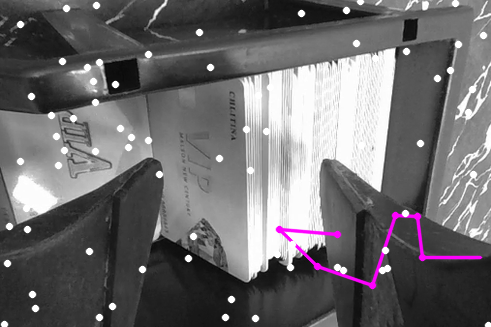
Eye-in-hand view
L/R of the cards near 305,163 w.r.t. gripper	right
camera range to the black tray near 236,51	4 inches
